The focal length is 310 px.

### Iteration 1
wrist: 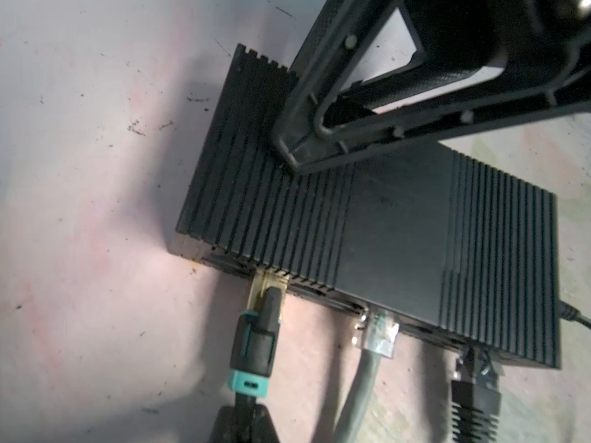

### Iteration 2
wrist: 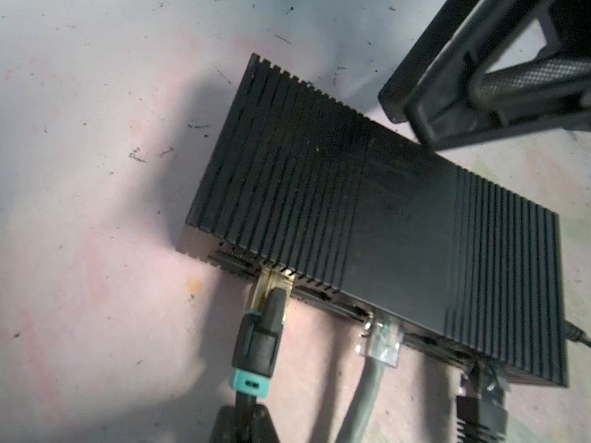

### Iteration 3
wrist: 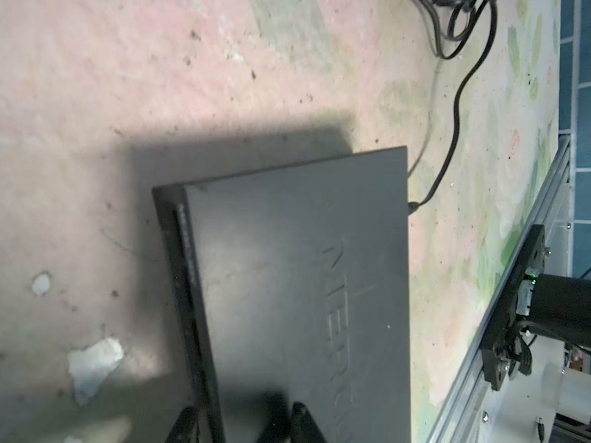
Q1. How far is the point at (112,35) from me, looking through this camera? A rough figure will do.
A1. approx. 0.08 meters

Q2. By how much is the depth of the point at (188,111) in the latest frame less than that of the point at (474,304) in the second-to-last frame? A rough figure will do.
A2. 0.03 meters

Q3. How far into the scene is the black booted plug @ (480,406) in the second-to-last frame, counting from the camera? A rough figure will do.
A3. approx. 0.12 meters

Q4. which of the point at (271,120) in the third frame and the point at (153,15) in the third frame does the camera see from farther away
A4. the point at (271,120) in the third frame

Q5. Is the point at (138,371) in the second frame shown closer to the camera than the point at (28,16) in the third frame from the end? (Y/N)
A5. Y

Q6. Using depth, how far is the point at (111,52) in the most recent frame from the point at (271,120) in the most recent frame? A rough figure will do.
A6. approx. 0.06 meters

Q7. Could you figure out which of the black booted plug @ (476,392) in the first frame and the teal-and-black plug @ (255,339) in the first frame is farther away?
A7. the black booted plug

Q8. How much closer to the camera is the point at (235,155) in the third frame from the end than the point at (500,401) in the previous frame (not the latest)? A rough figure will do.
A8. 0.02 meters

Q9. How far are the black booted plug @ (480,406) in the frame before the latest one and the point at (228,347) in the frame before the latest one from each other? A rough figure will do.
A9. approx. 0.09 meters

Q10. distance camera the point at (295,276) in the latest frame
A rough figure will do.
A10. approx. 0.10 meters

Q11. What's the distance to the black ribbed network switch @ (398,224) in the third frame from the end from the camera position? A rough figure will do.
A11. approx. 0.12 meters

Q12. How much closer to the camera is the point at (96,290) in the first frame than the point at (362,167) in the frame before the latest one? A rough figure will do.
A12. 0.04 meters

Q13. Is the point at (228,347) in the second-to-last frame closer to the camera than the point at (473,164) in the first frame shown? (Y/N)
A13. Y

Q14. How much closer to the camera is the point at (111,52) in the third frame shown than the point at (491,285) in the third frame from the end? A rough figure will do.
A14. 0.05 meters

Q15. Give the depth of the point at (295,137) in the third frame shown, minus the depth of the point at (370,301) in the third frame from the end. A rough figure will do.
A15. 0.02 meters

